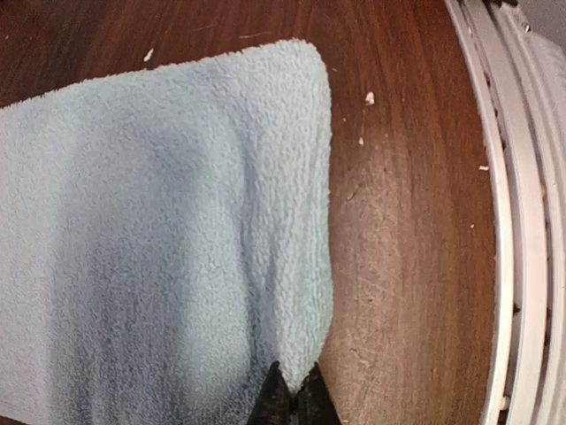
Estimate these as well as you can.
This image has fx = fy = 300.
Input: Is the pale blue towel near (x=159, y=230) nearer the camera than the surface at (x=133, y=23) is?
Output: yes
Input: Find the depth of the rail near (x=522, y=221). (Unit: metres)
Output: 0.127 metres from the camera.
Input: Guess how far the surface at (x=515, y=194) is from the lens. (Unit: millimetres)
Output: I'd say 129 millimetres.
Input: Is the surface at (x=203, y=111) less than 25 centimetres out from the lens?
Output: yes
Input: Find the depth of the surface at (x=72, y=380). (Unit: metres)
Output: 0.086 metres, roughly.
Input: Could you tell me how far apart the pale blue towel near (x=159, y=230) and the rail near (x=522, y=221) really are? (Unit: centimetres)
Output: Estimated: 17.4 centimetres.
